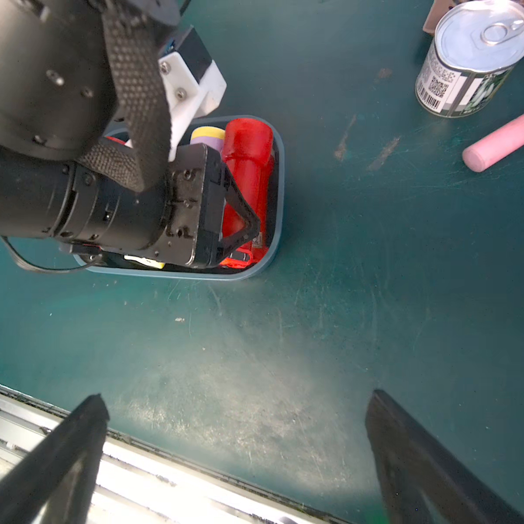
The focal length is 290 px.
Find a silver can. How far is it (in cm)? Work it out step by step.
Pixel: (484, 33)
Edges: (436, 28), (504, 80)
Apparent size = √((504 - 436)² + (80 - 28)²) = 86 px
Physical size ≈ 7.6 cm
Depth = focal length · physical size / apparent size = 290 · 7.6 / 86 = 25.6 cm
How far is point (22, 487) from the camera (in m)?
0.06
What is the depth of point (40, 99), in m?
0.10
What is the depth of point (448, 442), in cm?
25.4
